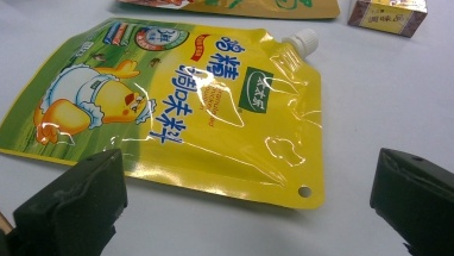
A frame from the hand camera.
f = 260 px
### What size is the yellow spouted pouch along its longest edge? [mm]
In real life, the yellow spouted pouch is about 201 millimetres long.

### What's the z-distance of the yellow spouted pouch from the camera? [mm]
The depth at the yellow spouted pouch is 160 millimetres.

